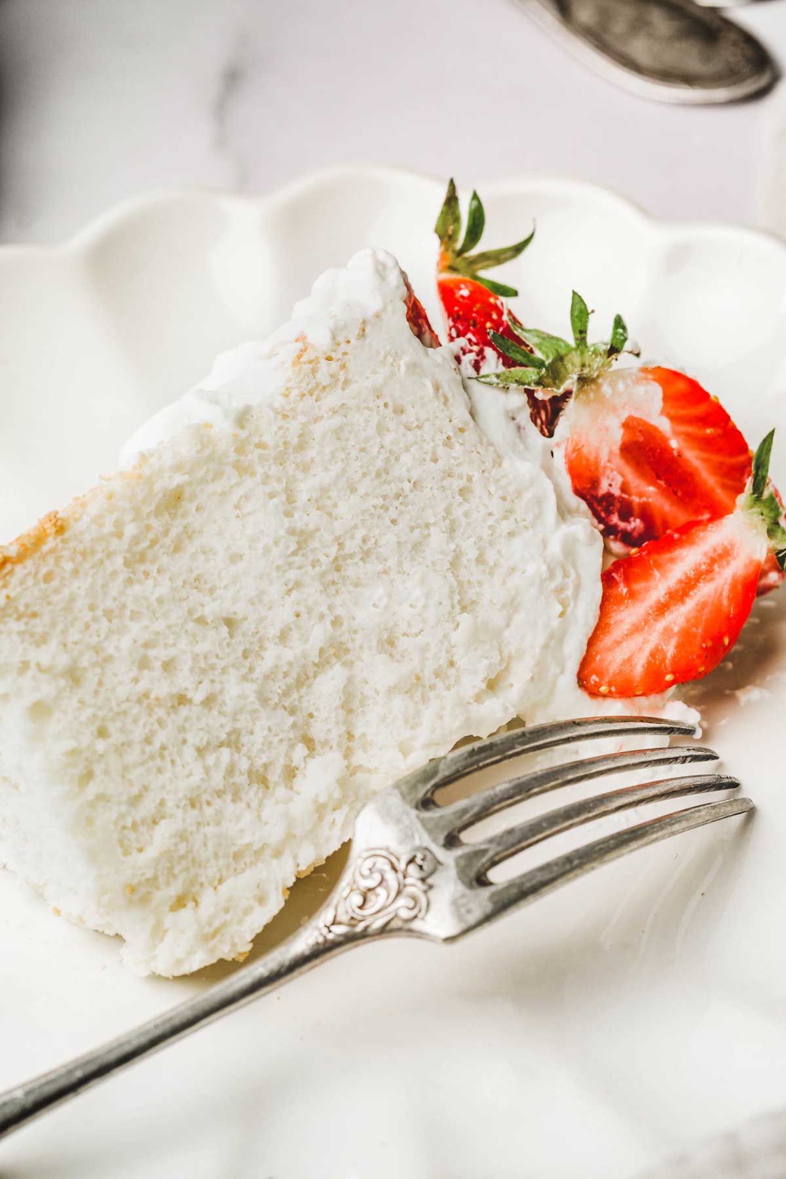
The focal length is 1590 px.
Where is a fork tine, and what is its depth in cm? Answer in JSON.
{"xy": [528, 743], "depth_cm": 21.6}
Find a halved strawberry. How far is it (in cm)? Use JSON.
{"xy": [469, 284], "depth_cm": 25.2}
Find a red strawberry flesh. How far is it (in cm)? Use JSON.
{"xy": [673, 607], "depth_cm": 23.5}
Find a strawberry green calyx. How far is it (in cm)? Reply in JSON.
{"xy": [557, 353], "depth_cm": 24.2}
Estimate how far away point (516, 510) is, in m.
0.239
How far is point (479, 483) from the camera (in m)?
0.237
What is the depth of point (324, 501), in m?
0.228
